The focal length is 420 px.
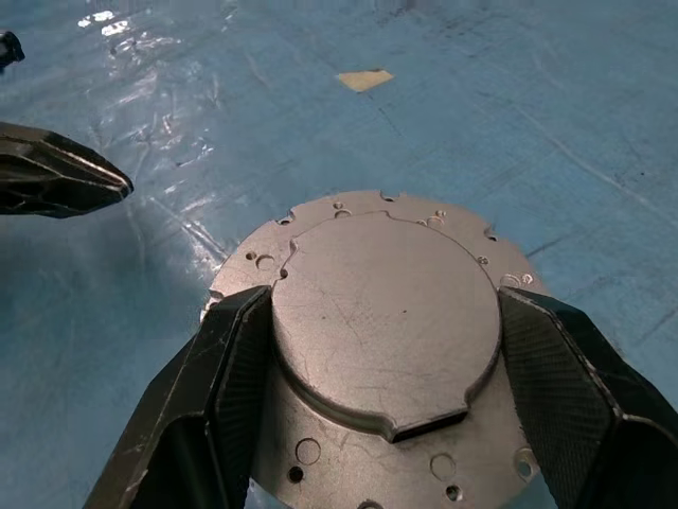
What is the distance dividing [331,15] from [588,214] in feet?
0.737

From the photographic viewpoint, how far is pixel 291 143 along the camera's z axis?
0.695ft

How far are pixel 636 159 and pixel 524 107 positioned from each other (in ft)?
0.176

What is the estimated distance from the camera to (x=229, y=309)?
0.085m

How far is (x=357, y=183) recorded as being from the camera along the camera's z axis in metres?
0.186

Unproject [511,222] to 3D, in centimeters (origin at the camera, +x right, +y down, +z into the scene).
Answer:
(6.8, -1.4, 16.1)

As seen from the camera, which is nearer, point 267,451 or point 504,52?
point 267,451

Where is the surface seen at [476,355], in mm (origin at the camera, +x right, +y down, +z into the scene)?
(29, 20, 88)

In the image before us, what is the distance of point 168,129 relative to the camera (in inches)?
9.47

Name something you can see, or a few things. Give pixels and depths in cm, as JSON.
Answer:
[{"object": "lid", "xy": [386, 329], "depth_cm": 9.1}]

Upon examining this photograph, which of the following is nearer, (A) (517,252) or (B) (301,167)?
(A) (517,252)

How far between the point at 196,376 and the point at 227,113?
0.670ft

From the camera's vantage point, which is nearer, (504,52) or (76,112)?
(504,52)

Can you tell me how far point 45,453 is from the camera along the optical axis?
13.8cm

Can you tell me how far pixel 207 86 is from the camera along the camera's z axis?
0.261 metres

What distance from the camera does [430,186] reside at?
17.8cm

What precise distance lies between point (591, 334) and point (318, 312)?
53 millimetres

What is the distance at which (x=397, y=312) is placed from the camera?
9.4 centimetres
